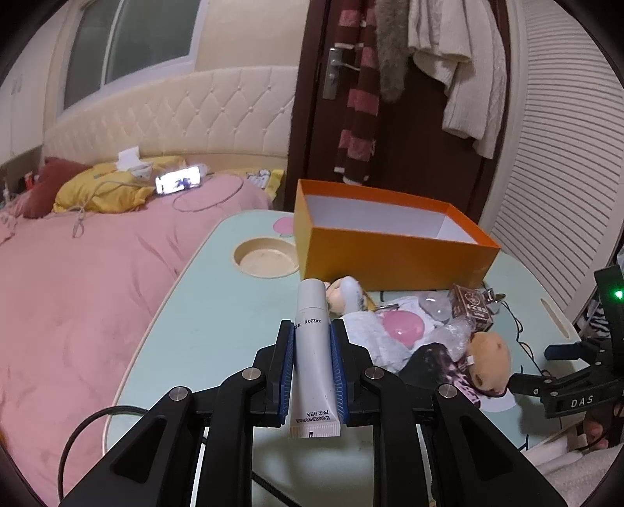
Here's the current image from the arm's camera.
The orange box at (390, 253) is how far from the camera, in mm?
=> 203 millimetres
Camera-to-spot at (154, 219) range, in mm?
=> 521 millimetres
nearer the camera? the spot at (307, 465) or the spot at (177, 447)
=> the spot at (177, 447)
